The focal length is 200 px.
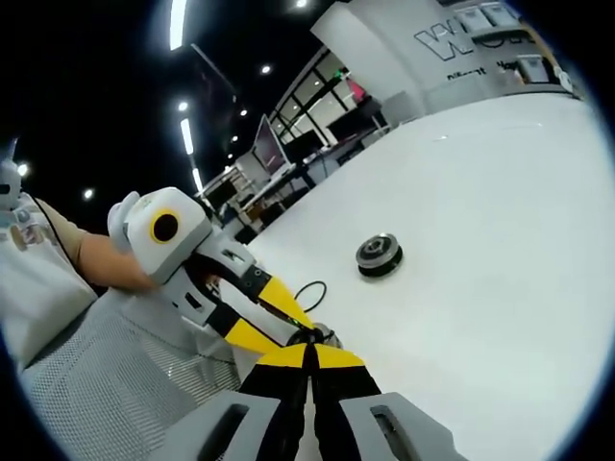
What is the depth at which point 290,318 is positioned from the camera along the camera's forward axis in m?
0.139

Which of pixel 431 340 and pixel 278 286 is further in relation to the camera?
pixel 278 286

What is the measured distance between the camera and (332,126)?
10.506 ft

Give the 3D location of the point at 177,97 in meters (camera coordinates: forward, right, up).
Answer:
(1.601, -1.635, 1.813)

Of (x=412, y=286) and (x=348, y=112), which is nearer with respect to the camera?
(x=412, y=286)

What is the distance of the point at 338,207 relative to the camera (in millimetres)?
386

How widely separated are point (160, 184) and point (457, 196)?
474.5cm

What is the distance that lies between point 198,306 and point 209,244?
0.196 ft

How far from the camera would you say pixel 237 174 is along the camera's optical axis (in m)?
4.538

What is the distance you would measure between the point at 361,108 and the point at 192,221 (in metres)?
2.550

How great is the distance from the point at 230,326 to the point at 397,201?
25.5cm

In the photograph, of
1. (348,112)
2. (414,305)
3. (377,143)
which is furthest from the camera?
(348,112)

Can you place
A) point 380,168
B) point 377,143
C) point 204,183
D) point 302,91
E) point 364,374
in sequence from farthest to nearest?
1. point 204,183
2. point 302,91
3. point 377,143
4. point 380,168
5. point 364,374

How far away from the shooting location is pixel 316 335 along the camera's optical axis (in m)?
0.131

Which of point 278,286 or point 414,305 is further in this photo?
point 278,286

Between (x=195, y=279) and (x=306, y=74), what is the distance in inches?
167.57

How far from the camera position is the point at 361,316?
0.148 meters

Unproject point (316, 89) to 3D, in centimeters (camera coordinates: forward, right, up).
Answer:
(308.5, 13.3, 297.8)

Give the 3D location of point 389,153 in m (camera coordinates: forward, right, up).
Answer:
(0.525, 0.236, 0.269)

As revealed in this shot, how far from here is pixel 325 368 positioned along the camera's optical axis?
7.7 cm

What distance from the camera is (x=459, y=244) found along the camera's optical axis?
0.135 m

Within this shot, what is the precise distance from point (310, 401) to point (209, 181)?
18.149ft

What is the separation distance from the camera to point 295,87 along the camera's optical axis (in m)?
3.282
